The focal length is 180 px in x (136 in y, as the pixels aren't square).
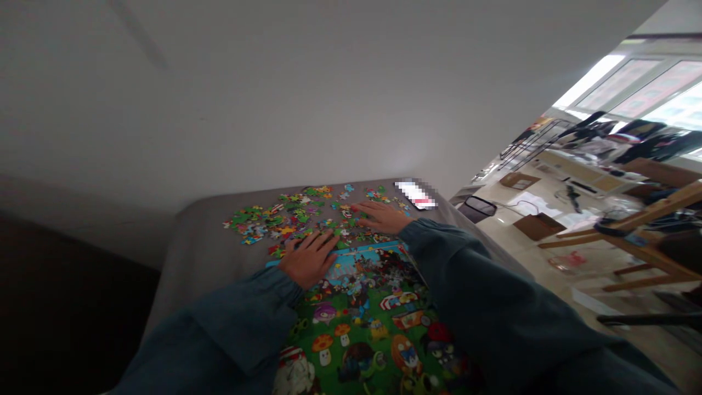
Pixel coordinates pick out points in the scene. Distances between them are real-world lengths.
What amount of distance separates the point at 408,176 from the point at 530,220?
1.779 metres

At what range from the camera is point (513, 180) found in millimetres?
2271

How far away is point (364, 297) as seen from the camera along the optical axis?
306 millimetres

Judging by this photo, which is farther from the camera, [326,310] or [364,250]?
[364,250]

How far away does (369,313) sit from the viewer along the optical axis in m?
0.287

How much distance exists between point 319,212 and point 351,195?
0.408 ft

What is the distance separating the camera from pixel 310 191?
1.642 ft

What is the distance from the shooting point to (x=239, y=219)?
37.9 centimetres

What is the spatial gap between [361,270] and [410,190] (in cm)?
40.4

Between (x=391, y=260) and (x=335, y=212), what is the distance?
20.3 cm

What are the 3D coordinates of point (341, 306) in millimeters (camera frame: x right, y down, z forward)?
(-24, 237, 289)

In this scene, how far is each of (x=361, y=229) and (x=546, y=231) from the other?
6.474ft

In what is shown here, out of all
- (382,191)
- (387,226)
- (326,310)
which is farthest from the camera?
(382,191)

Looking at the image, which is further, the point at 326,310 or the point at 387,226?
the point at 387,226

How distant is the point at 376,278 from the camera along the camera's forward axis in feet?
1.111

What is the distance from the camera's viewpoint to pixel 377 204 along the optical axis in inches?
16.92

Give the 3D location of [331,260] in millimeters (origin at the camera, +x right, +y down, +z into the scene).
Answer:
(-48, 162, 341)

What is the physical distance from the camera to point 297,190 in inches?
19.33

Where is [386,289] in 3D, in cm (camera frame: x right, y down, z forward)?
(5.6, 22.4, 32.4)

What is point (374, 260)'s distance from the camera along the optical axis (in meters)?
0.367

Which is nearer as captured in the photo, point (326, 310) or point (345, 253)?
point (326, 310)

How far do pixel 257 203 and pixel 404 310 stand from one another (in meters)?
0.422

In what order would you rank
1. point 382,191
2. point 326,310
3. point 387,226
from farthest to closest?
point 382,191 > point 387,226 > point 326,310
